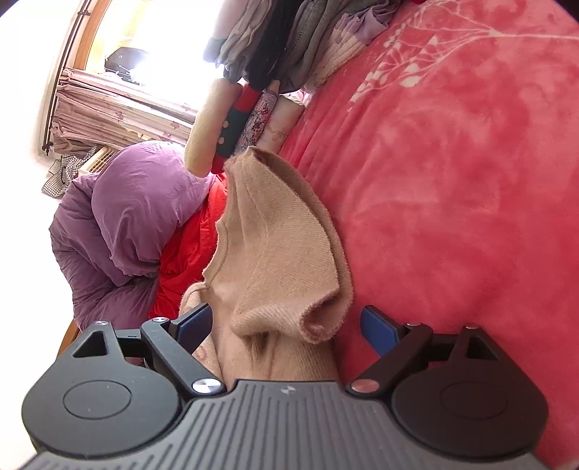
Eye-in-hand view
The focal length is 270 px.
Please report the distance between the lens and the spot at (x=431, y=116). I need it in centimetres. About 14.4 cm.
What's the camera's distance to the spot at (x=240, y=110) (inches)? About 16.4 in.
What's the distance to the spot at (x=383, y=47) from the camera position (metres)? About 0.233 m.
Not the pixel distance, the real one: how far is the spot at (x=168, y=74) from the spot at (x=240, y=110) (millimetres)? About 2594 mm.
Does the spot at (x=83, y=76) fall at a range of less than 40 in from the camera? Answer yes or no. No.
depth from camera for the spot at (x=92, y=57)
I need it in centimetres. About 148.4 cm.
